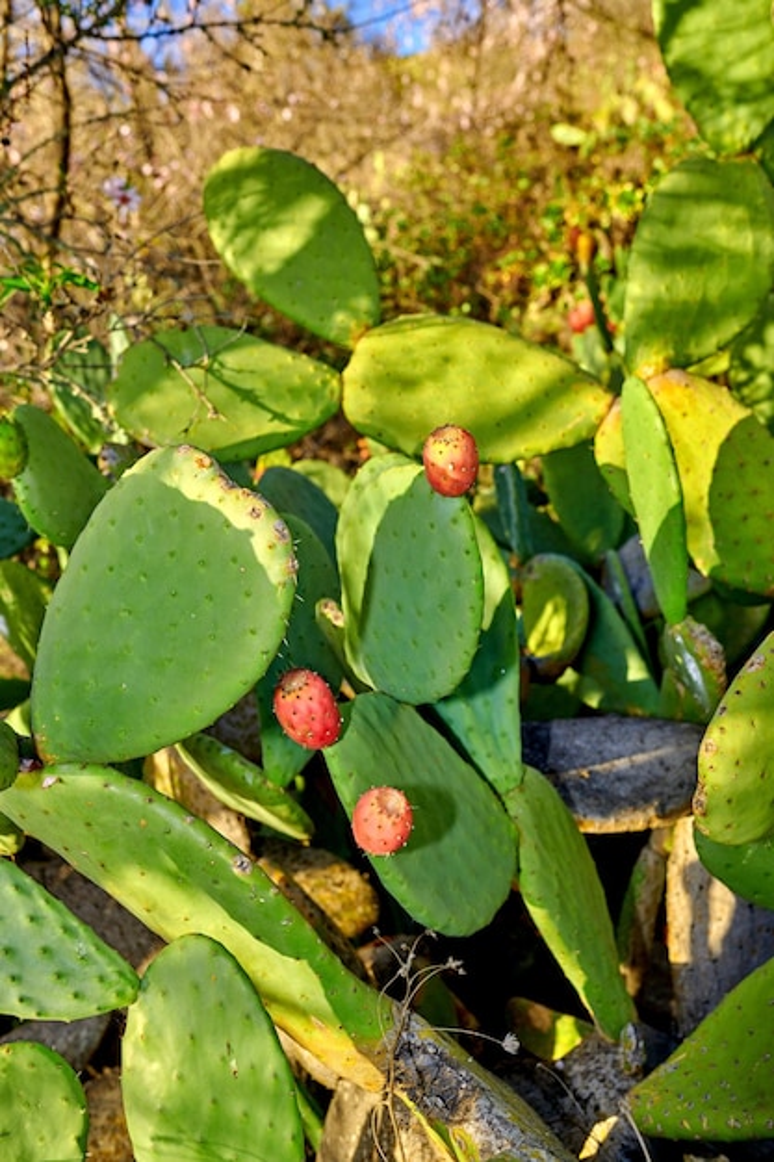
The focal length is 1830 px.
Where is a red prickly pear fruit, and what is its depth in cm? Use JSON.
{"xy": [307, 710], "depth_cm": 153.9}
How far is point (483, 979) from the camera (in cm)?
197.5
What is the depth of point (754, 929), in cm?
185.3
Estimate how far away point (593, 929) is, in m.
1.785
